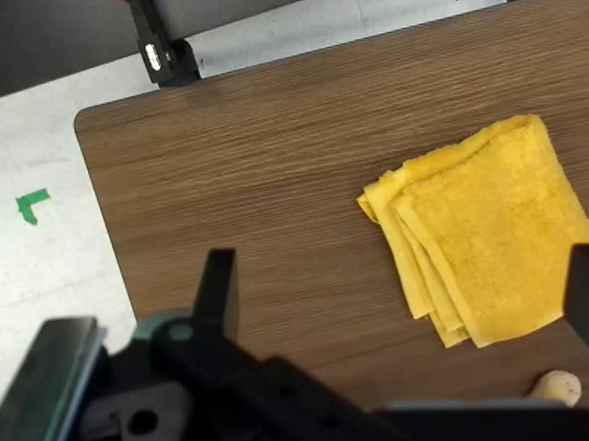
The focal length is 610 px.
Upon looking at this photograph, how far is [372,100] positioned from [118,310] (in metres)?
0.97

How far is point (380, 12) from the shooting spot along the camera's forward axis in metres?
1.19

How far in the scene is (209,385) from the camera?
10.1 centimetres

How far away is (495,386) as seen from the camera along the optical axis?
0.62 m

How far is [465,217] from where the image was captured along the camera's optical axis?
556 millimetres

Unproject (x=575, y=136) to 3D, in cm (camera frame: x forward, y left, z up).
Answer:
(56.5, -26.3, 7.9)

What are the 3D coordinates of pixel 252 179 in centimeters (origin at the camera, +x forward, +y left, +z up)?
(57.6, 4.0, 3.9)

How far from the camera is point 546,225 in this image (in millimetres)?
556

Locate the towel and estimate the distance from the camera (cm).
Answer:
(491, 219), 55.5 cm

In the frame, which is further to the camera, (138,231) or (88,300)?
(88,300)

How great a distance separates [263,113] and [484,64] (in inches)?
8.16

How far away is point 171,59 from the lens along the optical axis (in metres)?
0.46

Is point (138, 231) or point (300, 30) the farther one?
point (300, 30)

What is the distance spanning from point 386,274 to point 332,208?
0.08 m

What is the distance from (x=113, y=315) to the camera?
1360 millimetres

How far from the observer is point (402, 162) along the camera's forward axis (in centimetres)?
57.2

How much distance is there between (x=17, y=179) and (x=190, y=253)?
845 mm
